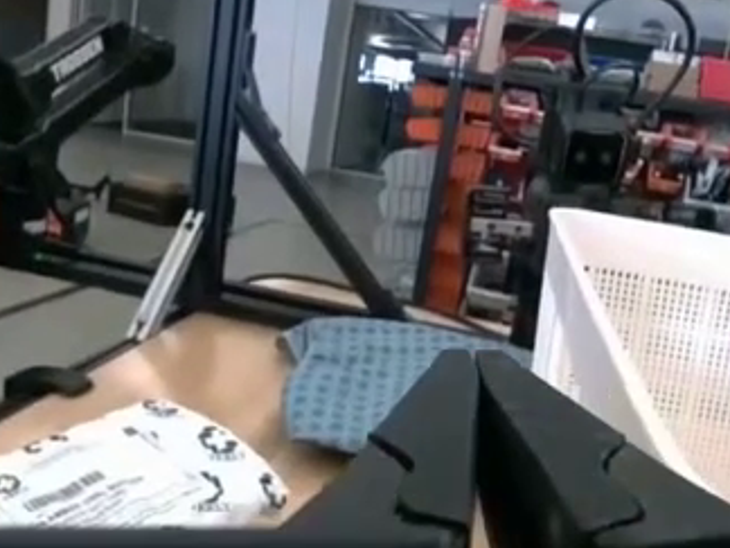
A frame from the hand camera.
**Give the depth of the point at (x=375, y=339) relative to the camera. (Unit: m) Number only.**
0.628

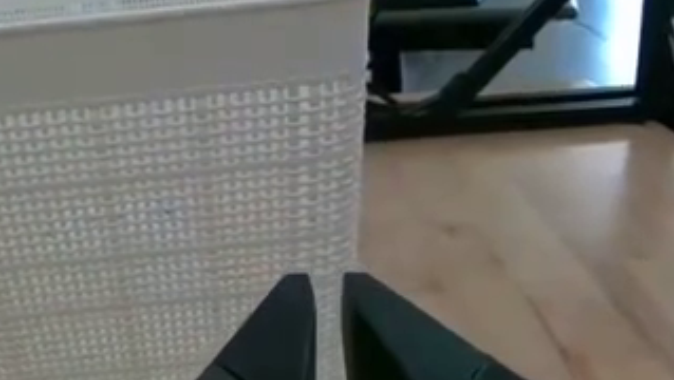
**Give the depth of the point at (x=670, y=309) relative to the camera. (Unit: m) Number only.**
0.428

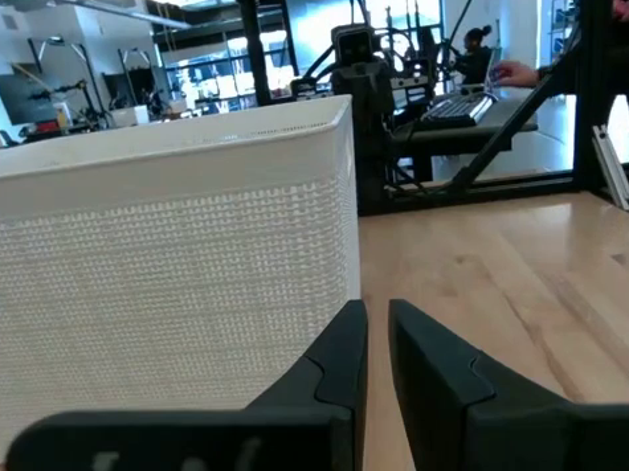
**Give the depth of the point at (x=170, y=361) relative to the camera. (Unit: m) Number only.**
0.271

